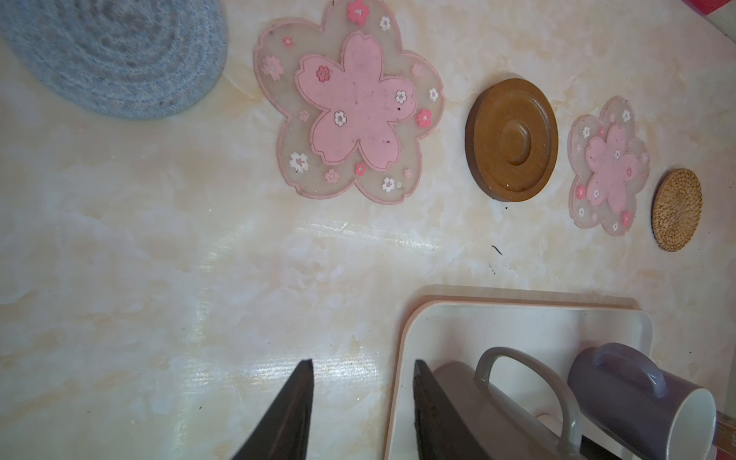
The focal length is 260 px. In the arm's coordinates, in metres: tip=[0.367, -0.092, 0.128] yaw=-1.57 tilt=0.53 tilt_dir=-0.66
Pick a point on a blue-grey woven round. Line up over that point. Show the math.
Blue-grey woven round: at (131, 58)
Spot straight below the gripper: (314, 285)
Error right in the image ≈ -0.107 m
Error up in the image ≈ 0.141 m
Image right, in the arm's axes = (cos(yaw), sin(yaw)) = (cos(-1.57), sin(-1.57)) = (0.001, -1.000)
Image up, in the arm's axes = (-sin(yaw), cos(yaw)) = (1.000, 0.001)
Move = error right × image right + error up × image up = -0.107 × (0.001, -1.000) + 0.141 × (1.000, 0.001) = (0.141, 0.107) m
Target = tip + move = (0.367, -0.092) + (0.141, 0.107) = (0.508, 0.015) m
Length of the move = √(0.141² + 0.107²) = 0.177 m
Already lined up (within 0.02 m)? 0.177 ≥ 0.02, so no
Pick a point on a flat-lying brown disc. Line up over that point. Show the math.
Flat-lying brown disc: at (512, 123)
Spot straight below the gripper: (314, 285)
Error right in the image ≈ 0.192 m
Error up in the image ≈ 0.134 m
Image right, in the arm's axes = (cos(yaw), sin(yaw)) = (cos(-1.57), sin(-1.57)) = (0.001, -1.000)
Image up, in the arm's axes = (-sin(yaw), cos(yaw)) = (1.000, 0.001)
Move = error right × image right + error up × image up = 0.192 × (0.001, -1.000) + 0.134 × (1.000, 0.001) = (0.134, -0.192) m
Target = tip + move = (0.367, -0.092) + (0.134, -0.192) = (0.501, -0.284) m
Length of the move = √(0.134² + (-0.192)²) = 0.234 m
Already lined up (within 0.02 m)? 0.234 ≥ 0.02, so no
